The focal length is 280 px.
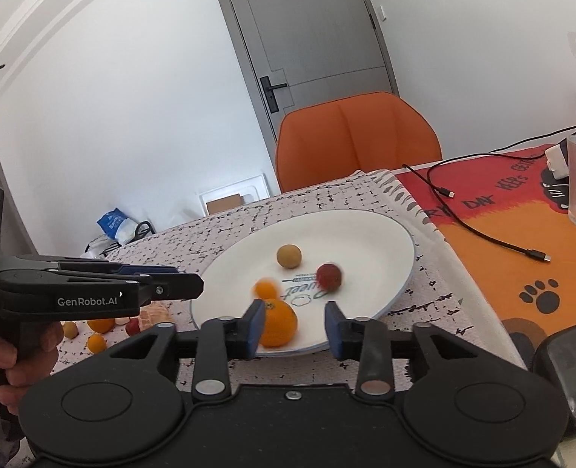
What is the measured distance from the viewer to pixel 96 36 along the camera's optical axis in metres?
1.29

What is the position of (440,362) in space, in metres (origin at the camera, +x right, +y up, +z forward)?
(0.040, -0.033, 0.060)

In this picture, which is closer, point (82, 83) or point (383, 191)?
point (383, 191)

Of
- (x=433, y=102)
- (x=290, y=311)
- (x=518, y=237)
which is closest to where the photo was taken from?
(x=290, y=311)

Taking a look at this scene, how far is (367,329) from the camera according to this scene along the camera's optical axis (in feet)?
0.28

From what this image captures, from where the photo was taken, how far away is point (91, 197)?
1.85 m

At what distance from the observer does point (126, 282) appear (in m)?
0.13

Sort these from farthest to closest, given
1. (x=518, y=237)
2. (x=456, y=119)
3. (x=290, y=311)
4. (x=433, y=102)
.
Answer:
(x=433, y=102)
(x=456, y=119)
(x=518, y=237)
(x=290, y=311)

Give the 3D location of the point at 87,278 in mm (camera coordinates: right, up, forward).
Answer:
(-107, -23, 121)

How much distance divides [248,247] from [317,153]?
1.683 feet

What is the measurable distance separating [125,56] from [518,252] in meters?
2.18

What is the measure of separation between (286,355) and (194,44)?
73.35 inches

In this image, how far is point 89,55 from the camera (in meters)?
1.35

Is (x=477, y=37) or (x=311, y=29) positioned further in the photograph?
(x=311, y=29)

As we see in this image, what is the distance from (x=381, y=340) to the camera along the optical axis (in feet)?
0.26

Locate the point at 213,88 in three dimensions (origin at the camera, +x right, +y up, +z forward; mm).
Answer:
(-462, 903, 1535)

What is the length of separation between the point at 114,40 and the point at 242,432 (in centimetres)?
225.3

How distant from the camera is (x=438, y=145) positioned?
688 mm

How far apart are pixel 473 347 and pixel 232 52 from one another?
5.979 feet

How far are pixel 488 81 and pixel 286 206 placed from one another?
79.9 cm

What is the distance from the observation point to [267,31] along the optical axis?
53.89 inches

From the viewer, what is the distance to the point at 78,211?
1894 mm
